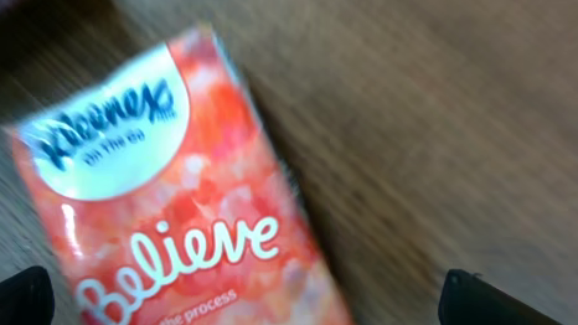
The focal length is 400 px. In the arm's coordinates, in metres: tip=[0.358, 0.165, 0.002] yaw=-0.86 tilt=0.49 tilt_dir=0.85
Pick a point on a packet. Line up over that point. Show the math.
Packet: pixel (171, 213)
Spot straight below the gripper: (245, 287)
Offset right in the image ≈ -0.013 m
Offset up in the image ≈ 0.019 m
Image right, in the arm's axes = (cos(yaw), sin(yaw)) = (cos(-0.86), sin(-0.86)) = (0.652, -0.758)
Image up, in the arm's axes = (-sin(yaw), cos(yaw)) = (0.758, 0.652)
Move = offset right × image right + offset up × image up = -0.013 × (0.652, -0.758) + 0.019 × (0.758, 0.652) = (0.006, 0.022) m
New position = tip + move = (0.358, 0.165) + (0.006, 0.022) = (0.364, 0.187) m
Distance to move = √(0.006² + 0.022²) = 0.023 m
Already lined up (within 0.02 m)? 0.023 ≥ 0.02, so no
